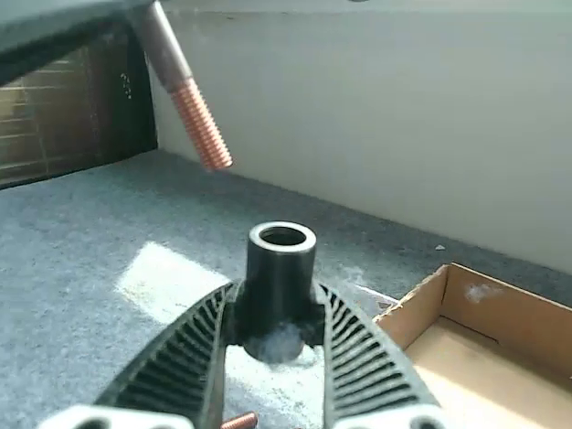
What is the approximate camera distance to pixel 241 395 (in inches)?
10.93

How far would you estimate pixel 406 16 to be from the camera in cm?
43.2

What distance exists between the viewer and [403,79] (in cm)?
45.6

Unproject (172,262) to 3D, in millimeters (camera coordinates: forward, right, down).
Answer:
(431, -117, 49)

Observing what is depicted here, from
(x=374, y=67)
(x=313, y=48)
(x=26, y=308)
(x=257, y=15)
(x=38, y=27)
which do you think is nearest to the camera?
(x=38, y=27)

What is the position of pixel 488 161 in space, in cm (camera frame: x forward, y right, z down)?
(43.0, 21.3, -5.6)

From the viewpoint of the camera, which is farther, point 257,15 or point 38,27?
point 257,15

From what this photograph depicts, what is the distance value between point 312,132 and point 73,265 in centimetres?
32.8

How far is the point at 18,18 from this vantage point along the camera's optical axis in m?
0.083

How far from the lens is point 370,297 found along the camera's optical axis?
37.8 cm

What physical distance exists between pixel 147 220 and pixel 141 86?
1.110ft

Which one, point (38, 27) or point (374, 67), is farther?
point (374, 67)

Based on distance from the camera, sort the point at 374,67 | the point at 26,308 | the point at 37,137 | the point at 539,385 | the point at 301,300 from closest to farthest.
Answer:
1. the point at 301,300
2. the point at 539,385
3. the point at 26,308
4. the point at 374,67
5. the point at 37,137

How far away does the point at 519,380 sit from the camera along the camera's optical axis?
0.287 meters

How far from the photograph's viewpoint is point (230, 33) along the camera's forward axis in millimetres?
590

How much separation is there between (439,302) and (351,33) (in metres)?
0.318

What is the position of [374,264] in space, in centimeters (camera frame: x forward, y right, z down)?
(42.8, 9.2, 5.3)

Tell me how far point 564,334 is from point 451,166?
222 millimetres

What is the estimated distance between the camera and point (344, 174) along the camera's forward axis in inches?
21.69

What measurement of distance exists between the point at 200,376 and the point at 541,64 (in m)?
0.416

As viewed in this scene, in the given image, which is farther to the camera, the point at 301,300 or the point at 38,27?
the point at 301,300

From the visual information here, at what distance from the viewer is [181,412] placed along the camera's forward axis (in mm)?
78

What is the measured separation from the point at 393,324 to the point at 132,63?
2.126 ft
